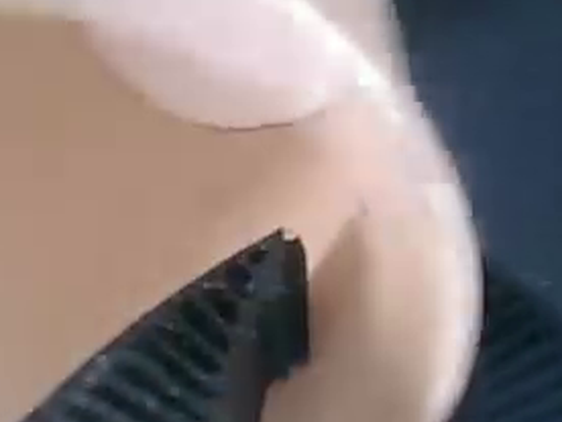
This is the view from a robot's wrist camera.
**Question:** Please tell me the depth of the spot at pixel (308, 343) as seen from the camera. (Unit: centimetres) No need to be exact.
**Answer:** The distance between the lens and the spot at pixel (308, 343) is 13 centimetres.

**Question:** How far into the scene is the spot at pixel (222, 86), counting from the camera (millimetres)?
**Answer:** In camera coordinates, the spot at pixel (222, 86) has a depth of 172 millimetres.

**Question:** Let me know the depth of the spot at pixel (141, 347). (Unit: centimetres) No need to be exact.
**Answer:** The spot at pixel (141, 347) sits 11 centimetres from the camera.

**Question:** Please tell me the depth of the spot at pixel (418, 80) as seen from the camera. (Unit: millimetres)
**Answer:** The estimated depth of the spot at pixel (418, 80) from the camera is 163 millimetres.

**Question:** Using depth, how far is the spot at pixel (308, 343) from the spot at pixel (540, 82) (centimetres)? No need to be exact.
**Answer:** As the crow flies, the spot at pixel (308, 343) to the spot at pixel (540, 82) is 7 centimetres.

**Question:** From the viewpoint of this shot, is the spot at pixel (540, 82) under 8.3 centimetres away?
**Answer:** no

